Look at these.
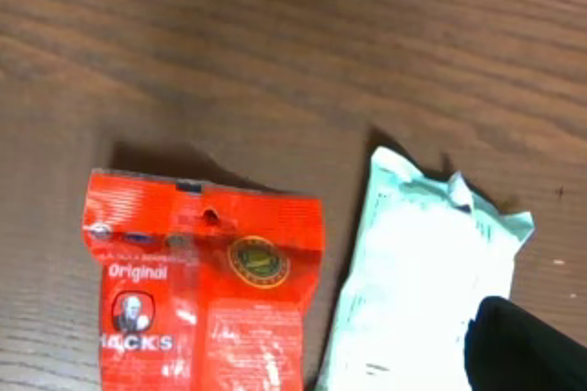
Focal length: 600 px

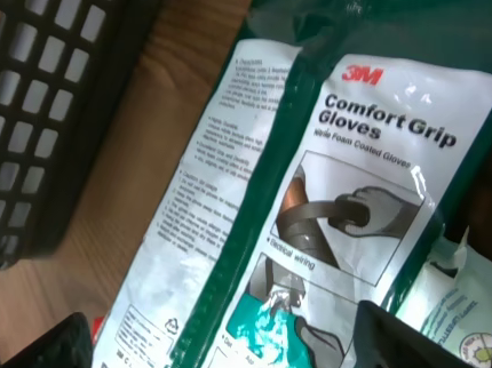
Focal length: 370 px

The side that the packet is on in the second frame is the right.
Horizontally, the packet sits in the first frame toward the left.
